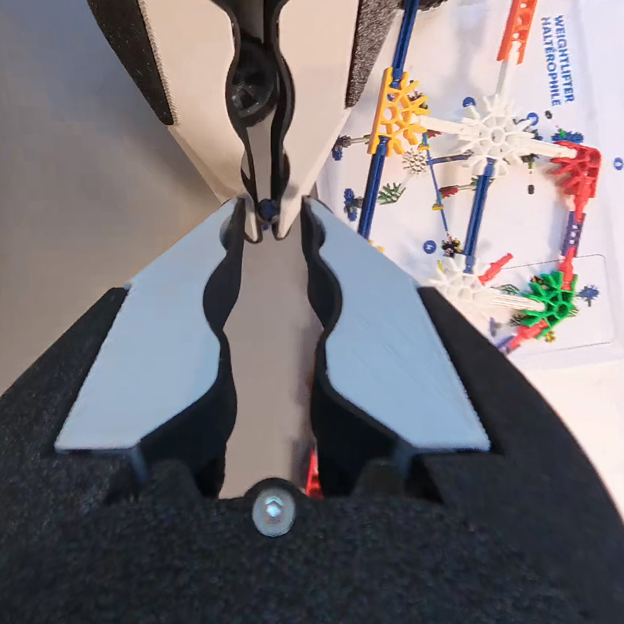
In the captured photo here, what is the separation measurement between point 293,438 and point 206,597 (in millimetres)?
174

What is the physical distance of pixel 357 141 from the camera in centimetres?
19.6

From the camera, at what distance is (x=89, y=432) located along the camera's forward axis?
6.6 centimetres

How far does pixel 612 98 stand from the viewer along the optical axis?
8.15 inches

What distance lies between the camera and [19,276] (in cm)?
18.8

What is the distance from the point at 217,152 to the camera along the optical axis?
135mm

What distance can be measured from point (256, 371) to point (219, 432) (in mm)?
135

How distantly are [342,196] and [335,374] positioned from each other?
142 mm

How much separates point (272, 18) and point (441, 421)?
114 mm

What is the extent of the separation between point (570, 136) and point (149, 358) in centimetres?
23.0

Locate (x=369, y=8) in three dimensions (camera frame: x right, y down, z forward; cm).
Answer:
(1.7, -9.2, 11.2)

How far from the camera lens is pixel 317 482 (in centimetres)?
22.1

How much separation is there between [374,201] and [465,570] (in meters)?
0.15

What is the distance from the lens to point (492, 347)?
0.09 m

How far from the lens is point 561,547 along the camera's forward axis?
61mm

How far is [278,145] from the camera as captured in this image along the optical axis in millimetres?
140

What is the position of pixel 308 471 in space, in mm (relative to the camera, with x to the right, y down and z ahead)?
(-4, 75, 217)

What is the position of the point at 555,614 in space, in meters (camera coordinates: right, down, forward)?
(0.025, 0.031, 0.052)
